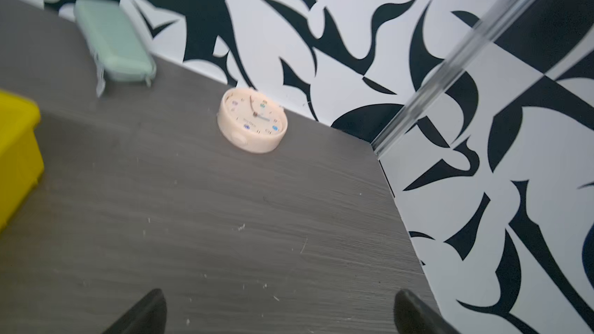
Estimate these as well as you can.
Input: Left or right: which way does the green case near [123, 60] travel to reach the beige clock near [251, 117] in this shot?
Output: Right.
Input: Does the beige clock near [251, 117] come in wider than 0.064 m? (Y/N)
Output: Y.
Input: To put the beige clock near [251, 117] at the green case near [123, 60], which way in the frame must it move? Answer with up or down.
Output: Up.
